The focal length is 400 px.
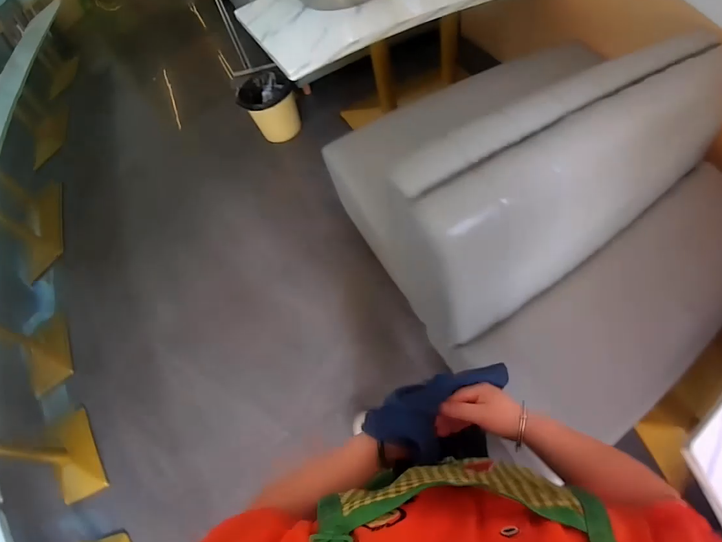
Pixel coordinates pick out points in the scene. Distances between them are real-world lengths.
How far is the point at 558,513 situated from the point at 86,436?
5.632 feet

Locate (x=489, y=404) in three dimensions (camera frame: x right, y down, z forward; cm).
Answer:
(15.0, 15.8, 43.2)

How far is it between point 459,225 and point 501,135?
0.571ft

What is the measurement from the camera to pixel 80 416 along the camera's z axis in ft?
4.157

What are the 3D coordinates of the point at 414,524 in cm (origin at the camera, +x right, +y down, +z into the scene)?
(3.1, 16.6, 22.1)

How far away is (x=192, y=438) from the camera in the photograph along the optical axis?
1272 mm

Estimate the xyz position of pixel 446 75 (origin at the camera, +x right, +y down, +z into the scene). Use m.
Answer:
(0.367, -0.874, 1.593)

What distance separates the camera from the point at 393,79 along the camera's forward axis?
157.6cm

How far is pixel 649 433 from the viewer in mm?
1026

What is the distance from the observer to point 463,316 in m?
0.810

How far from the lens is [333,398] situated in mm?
1276

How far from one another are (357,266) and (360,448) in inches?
42.85

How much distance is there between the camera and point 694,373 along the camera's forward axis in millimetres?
1041

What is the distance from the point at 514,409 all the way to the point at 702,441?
0.442m

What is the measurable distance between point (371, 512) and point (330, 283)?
1226mm

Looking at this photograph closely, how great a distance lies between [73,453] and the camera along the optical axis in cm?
120.1

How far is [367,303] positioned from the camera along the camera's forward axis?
1.403 meters

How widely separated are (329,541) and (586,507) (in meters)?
0.183
